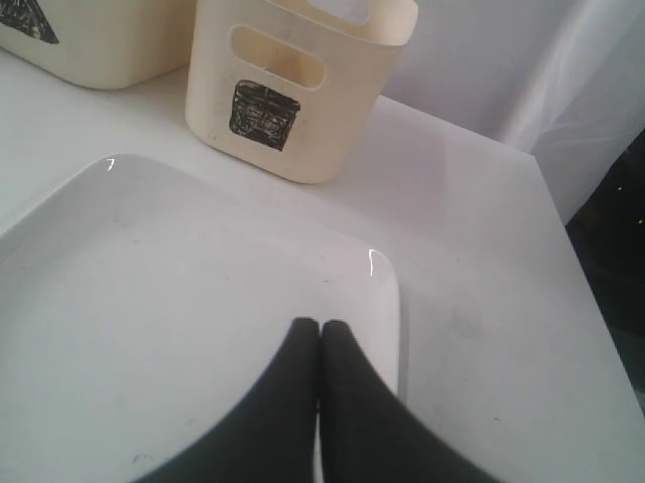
### Is the square bin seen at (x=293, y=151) less than 500mm from the gripper's fingertips?
Yep.

### How much more must the gripper move forward for its fingers to be level with the white square plate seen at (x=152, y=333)? Tell me briefly.
Roughly 156mm ahead of the tips.

### What's the left-right separation from the fingertips to the white square plate? Tell me briefly.
For the white square plate: 98mm left.

